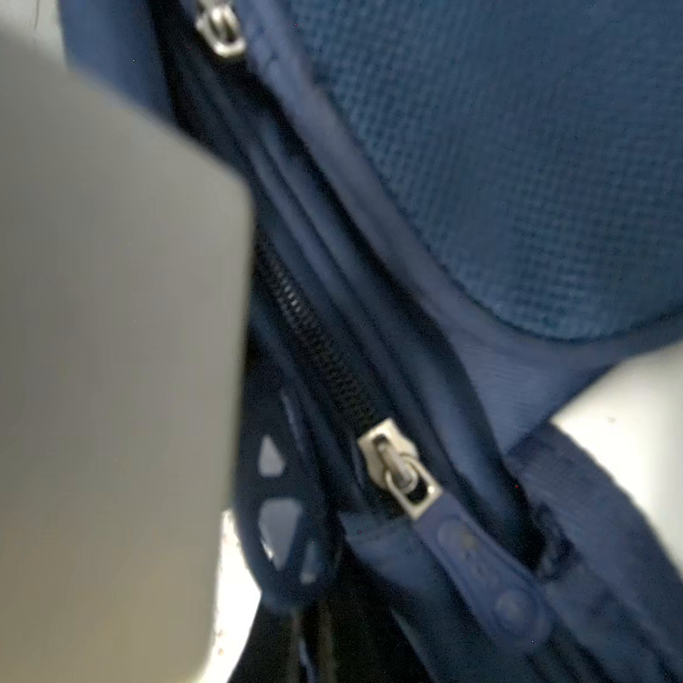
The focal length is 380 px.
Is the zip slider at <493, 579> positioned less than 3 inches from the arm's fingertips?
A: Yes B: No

A: Yes

